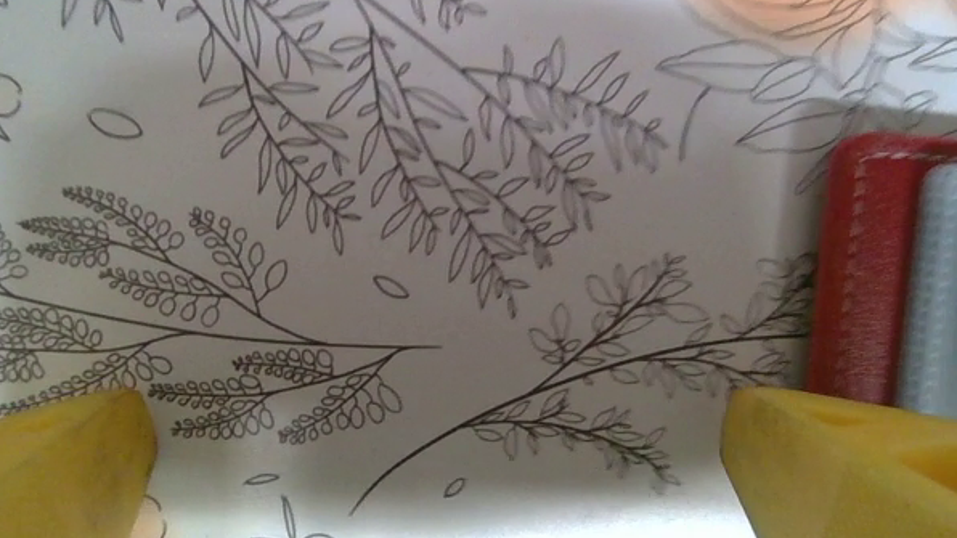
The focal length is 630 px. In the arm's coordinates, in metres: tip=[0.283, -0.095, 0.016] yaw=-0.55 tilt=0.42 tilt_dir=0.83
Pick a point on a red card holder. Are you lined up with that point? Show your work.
Red card holder: at (877, 169)
Where the gripper would land: (458, 404)
Error right in the image ≈ 0.064 m
Error up in the image ≈ 0.036 m
Image right, in the arm's axes = (cos(yaw), sin(yaw)) = (cos(-0.55), sin(-0.55)) = (0.853, -0.523)
Image up, in the arm's axes = (-sin(yaw), cos(yaw)) = (0.523, 0.853)
Move = error right × image right + error up × image up = 0.064 × (0.853, -0.523) + 0.036 × (0.523, 0.853) = (0.073, -0.003) m
Target = tip + move = (0.283, -0.095) + (0.073, -0.003) = (0.356, -0.098) m
Length of the move = √(0.073² + (-0.003)²) = 0.073 m
Lined up (within 0.02 m)? 0.073 ≥ 0.02, so no
